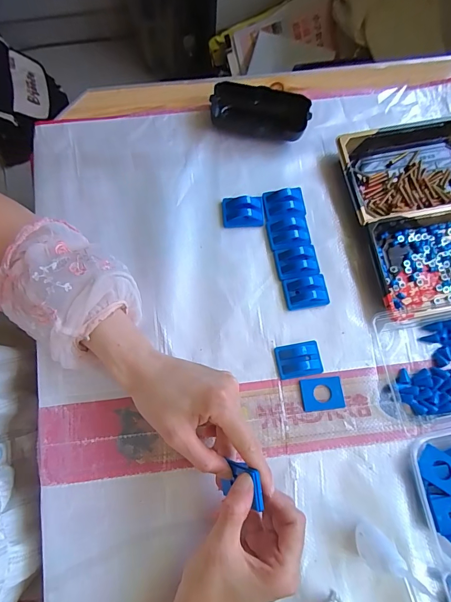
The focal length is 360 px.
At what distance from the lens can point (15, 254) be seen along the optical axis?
31.5 centimetres

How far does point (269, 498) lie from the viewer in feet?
0.918

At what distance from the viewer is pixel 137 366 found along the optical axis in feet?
0.974

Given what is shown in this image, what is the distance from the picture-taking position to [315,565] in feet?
1.040

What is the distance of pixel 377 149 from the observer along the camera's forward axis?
0.460m

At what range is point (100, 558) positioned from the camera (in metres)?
0.307

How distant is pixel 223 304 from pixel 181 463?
0.545 ft

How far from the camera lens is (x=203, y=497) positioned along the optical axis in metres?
0.324

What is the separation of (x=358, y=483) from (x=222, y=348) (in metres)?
0.185

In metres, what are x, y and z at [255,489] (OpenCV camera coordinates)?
(0.023, 0.149, 0.272)

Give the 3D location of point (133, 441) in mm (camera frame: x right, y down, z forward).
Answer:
(-90, 138, 334)

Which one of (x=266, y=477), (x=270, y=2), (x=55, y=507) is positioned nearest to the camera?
(x=266, y=477)

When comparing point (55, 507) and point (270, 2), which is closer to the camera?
point (55, 507)

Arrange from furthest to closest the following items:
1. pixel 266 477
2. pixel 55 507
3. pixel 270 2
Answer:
pixel 270 2
pixel 55 507
pixel 266 477

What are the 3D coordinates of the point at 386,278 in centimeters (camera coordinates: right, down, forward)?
(17.1, -2.1, 40.9)

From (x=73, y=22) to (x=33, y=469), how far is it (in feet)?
5.419

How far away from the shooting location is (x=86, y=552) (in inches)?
12.13

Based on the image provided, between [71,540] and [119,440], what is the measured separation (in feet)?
0.334

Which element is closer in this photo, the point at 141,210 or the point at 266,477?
the point at 266,477

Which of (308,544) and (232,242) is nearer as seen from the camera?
(308,544)

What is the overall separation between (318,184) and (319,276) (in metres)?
0.111

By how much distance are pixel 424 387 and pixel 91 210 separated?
0.399 meters

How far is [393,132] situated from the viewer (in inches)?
17.97
